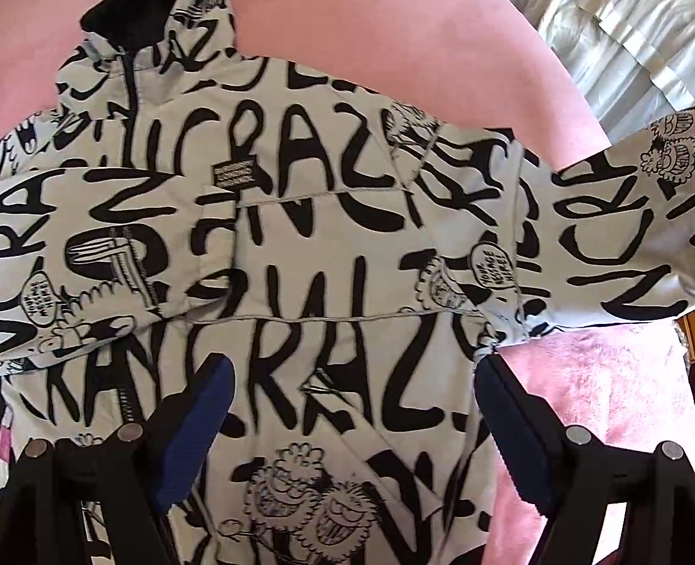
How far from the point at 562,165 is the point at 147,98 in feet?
1.65

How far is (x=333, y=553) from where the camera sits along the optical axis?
217 mm

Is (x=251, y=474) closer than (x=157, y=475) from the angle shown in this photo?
No

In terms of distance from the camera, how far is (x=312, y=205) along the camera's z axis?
310 millimetres

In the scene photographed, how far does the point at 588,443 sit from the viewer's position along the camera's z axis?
0.213 feet

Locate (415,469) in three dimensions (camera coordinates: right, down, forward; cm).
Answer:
(5.0, 14.1, 24.5)

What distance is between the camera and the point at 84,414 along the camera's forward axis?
224 millimetres

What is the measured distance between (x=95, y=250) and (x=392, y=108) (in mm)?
328

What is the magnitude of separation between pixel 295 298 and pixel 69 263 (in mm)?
216

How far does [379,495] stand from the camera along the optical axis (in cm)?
23.7

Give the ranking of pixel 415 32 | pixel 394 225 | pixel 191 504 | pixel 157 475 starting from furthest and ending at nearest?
pixel 415 32, pixel 394 225, pixel 191 504, pixel 157 475

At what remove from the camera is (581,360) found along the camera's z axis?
0.31 metres

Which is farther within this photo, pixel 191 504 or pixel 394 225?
pixel 394 225

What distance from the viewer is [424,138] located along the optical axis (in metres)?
0.34

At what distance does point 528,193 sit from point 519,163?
0.03 m

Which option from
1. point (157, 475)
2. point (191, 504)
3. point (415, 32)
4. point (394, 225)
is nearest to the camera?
point (157, 475)

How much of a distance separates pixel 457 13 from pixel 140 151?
54.0cm

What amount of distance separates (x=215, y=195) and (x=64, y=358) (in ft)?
0.66

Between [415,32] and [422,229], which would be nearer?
[422,229]

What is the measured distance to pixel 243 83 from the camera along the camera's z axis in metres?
0.35

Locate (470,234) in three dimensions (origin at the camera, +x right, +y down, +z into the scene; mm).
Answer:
(108, -41, 306)

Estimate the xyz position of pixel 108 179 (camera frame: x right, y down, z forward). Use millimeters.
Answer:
(-242, -101, 299)

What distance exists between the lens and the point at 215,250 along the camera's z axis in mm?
289
